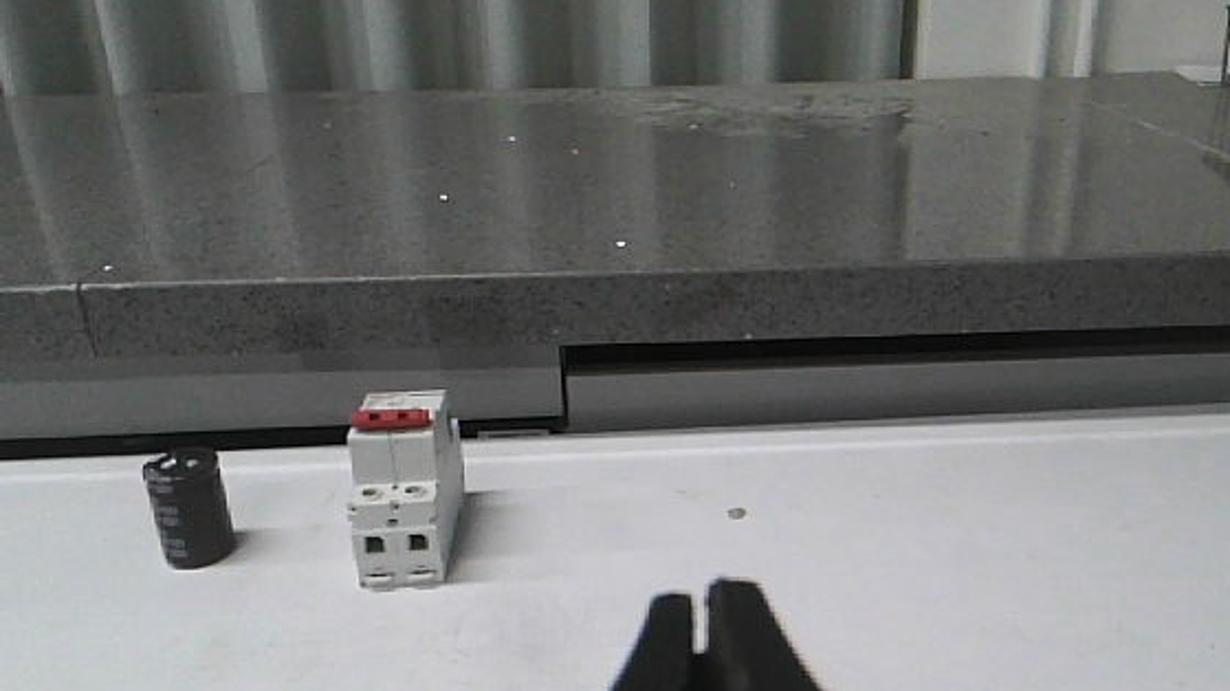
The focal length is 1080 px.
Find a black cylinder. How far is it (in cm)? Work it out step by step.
Position in the image: (183, 483)
Endpoints: (176, 449), (201, 565)
Size in the image = √((201 − 176)² + (565 − 449)²) = 119 px
Real size ≈ 5.2 cm
Depth = focal length × real size / size in the image = 1080 × 5.2 / 119 = 47.2 cm
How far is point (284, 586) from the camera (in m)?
0.469
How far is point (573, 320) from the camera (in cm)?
55.7
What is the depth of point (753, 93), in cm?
102.1
